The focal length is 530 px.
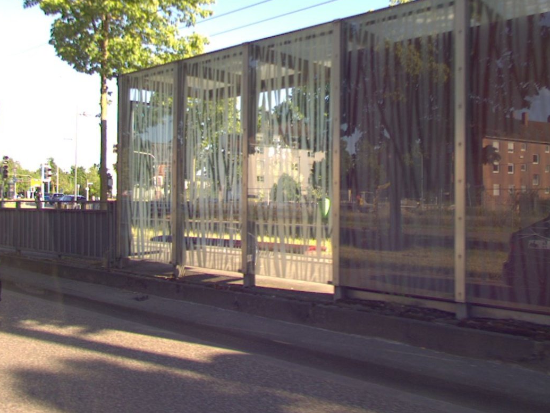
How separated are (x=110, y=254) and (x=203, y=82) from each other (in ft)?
9.28

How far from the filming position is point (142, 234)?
7.09 meters

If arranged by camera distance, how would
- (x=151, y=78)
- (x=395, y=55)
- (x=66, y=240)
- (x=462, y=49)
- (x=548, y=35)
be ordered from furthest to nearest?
(x=66, y=240), (x=151, y=78), (x=395, y=55), (x=462, y=49), (x=548, y=35)

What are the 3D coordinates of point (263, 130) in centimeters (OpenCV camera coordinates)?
(-13, -81, 578)

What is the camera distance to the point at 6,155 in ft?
101

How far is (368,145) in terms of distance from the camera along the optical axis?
511 cm

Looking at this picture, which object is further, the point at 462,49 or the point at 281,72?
the point at 281,72

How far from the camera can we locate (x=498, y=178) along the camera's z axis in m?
4.41

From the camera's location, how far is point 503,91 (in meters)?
4.38

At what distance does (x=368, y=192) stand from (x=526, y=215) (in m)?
1.39

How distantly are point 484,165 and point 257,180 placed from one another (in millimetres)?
2427

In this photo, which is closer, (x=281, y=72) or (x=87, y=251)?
(x=281, y=72)

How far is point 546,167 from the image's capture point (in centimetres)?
414

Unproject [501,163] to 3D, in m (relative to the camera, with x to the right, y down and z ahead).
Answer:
(1.82, -0.34, 4.37)

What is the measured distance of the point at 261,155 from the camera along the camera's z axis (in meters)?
5.81

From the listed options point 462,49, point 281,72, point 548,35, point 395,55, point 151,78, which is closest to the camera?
point 548,35

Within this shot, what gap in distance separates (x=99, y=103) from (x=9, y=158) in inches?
1033

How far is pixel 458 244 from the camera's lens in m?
4.51

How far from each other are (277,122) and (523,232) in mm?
2570

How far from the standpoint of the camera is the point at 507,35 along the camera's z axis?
14.4ft

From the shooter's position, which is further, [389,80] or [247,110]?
[247,110]

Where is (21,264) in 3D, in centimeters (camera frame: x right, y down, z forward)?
(-429, 95, 881)

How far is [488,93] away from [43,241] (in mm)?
7249
